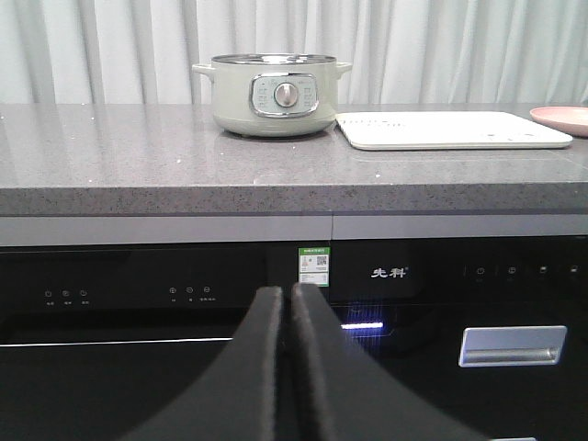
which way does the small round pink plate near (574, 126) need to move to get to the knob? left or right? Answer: Left
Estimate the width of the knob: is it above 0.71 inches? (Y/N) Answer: Y
